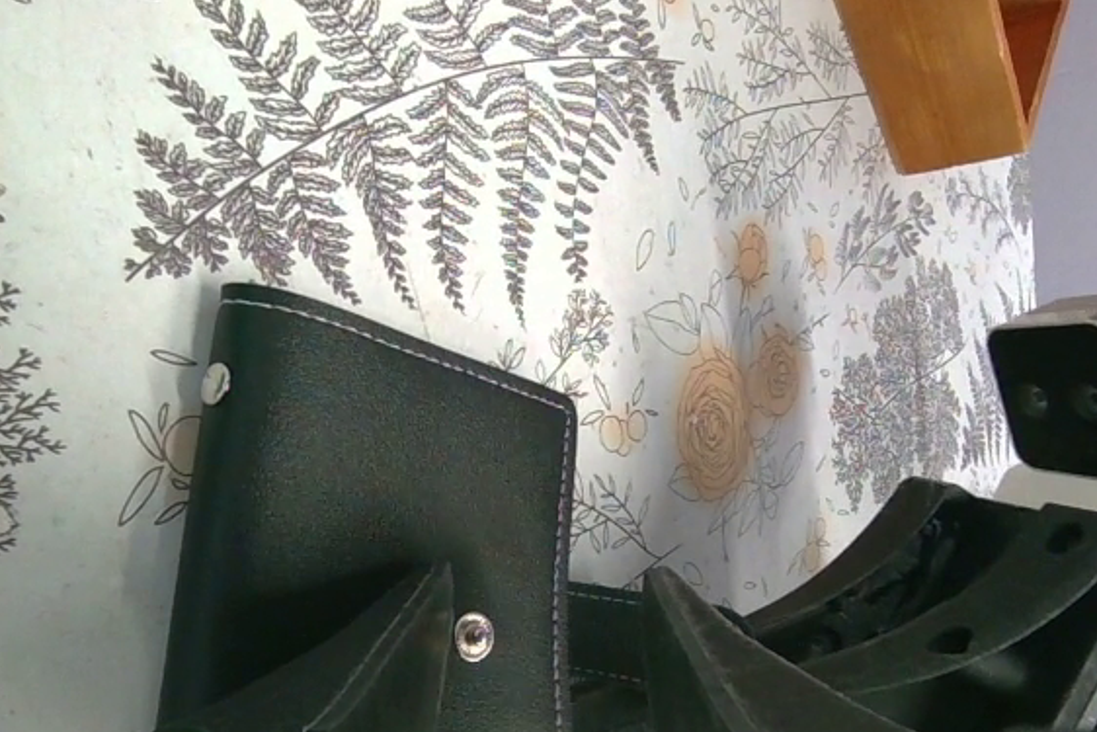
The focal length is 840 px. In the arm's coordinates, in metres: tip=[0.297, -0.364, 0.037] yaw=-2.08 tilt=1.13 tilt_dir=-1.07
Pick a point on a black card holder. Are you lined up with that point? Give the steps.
Black card holder: at (385, 453)
Spot straight below the gripper: (483, 571)
Gap right in the picture: about -0.021 m
Gap up in the picture: about 0.021 m
Picture right, in the arm's axes = (cos(yaw), sin(yaw)) = (cos(-2.08), sin(-2.08)) = (-0.487, -0.873)
Picture up, in the arm's axes = (-sin(yaw), cos(yaw)) = (0.873, -0.487)
Move = gap right * picture right + gap up * picture up = -0.021 * (-0.487, -0.873) + 0.021 * (0.873, -0.487) = (0.029, 0.008) m
New position = tip + move = (0.297, -0.364) + (0.029, 0.008) = (0.326, -0.356) m
Length of the move = sqrt(0.029^2 + 0.008^2) = 0.030 m
Lined up (within 0.02 m)? 0.030 >= 0.02, so no
